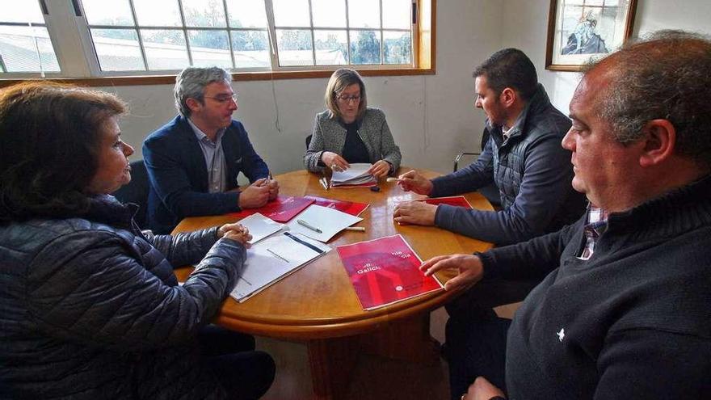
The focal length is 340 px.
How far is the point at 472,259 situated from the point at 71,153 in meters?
0.94

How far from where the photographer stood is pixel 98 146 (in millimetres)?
703

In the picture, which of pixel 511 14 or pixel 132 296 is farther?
pixel 511 14

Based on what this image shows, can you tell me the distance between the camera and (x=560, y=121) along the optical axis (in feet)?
3.61

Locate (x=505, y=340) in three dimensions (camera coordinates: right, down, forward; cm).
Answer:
(41, 38, 92)

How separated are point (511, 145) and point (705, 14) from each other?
115cm

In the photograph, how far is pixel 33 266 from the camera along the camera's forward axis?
547 mm

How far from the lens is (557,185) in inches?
41.5

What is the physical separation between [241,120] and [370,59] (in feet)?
3.68

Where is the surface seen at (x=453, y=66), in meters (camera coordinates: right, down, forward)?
(0.81, -1.10, 2.80)

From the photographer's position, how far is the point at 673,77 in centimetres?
48

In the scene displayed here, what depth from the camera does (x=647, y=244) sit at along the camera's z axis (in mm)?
509

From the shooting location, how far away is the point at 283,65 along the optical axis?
96.9 inches

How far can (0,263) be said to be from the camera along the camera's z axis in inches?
22.0

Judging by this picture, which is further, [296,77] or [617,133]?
[296,77]

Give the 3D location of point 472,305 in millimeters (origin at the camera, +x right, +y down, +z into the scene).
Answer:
(382, 346, 1108)

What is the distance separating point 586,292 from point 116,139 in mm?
1000

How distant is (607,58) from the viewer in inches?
22.8

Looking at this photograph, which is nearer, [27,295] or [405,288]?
[27,295]

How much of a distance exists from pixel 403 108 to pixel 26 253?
8.37ft

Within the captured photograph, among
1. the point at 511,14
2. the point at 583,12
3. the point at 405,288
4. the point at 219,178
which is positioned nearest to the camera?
the point at 405,288

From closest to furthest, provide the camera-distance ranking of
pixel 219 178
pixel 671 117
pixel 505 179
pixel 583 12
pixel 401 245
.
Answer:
pixel 671 117 → pixel 401 245 → pixel 505 179 → pixel 219 178 → pixel 583 12

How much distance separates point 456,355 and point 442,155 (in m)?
2.33
